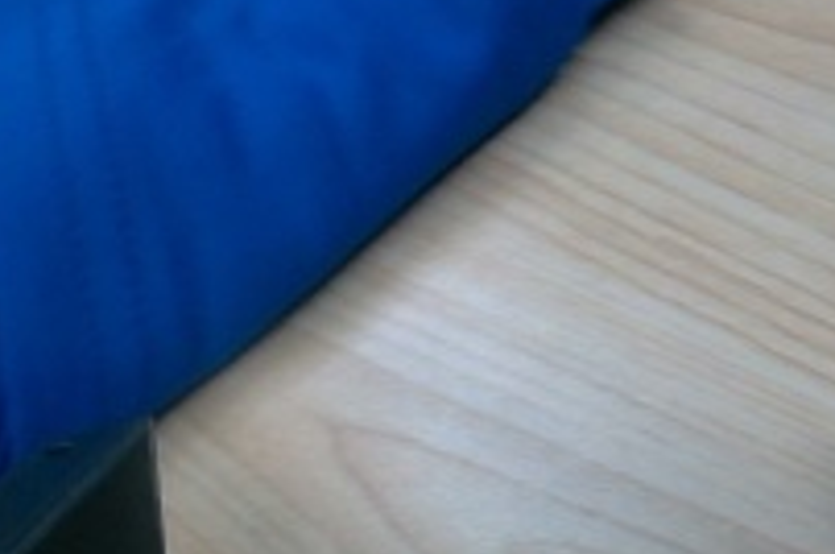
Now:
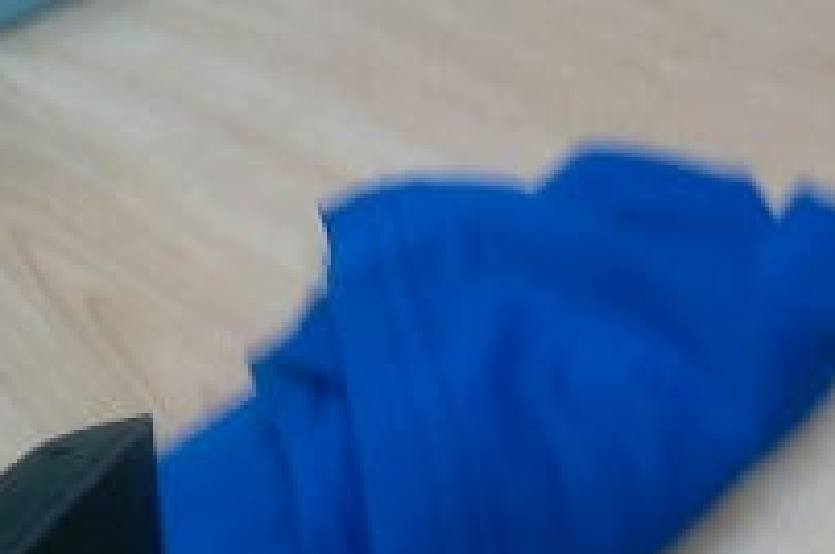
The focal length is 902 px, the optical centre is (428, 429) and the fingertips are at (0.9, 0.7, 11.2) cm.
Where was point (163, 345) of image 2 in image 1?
out of view
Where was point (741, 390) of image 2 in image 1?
[487, 35]
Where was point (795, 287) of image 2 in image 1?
out of view
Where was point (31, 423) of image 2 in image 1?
out of view
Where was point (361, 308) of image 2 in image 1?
out of view
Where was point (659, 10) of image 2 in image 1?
out of view
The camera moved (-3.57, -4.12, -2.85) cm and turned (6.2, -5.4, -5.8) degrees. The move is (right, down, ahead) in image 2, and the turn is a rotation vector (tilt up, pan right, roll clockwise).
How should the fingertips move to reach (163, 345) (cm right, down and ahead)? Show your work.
Match in image 1: out of view, so can't triangulate
Depth ≈ 24.0 cm
Right of the camera = (x - centre x) × depth / focal length = (163 - 428) × 24.0 / 902 = -7.1 cm
Down from the camera = (y - centre y) × depth / focal length = (345 - 429) × 24.0 / 902 = -2.2 cm
Offset = (right, down, depth) - fingertips = (-7.1, -2.2, 24.0) - (0.9, 0.7, 11.2) = (-8.0, -2.9, 12.8) cm
Between the fingers? no
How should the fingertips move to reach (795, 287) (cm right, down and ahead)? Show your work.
Match in image 1: out of view, so can't triangulate
Depth ≈ 18.2 cm
Right of the camera = (x - centre x) × depth / focal length = (795 - 428) × 18.2 / 902 = 7.4 cm
Down from the camera = (y - centre y) × depth / focal length = (287 - 429) × 18.2 / 902 = -2.9 cm
Offset = (right, down, depth) - fingertips = (7.4, -2.9, 18.2) - (0.9, 0.7, 11.2) = (6.5, -3.6, 7.0) cm
Between the fingers? no
